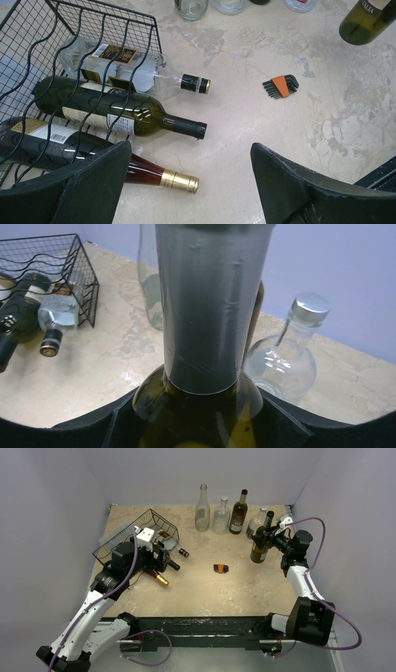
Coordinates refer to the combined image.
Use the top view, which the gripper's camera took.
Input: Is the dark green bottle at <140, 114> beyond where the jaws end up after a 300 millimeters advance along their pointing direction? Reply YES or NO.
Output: NO
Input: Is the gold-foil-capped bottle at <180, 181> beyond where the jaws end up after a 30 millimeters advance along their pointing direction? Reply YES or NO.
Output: YES
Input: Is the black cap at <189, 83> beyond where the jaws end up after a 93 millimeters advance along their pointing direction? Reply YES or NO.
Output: YES
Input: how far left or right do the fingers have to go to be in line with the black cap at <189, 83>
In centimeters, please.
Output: It comes to 1.4 centimeters to the left.
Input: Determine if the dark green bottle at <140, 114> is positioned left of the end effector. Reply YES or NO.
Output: YES
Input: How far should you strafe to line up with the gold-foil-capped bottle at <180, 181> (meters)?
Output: Approximately 0.027 meters to the left.
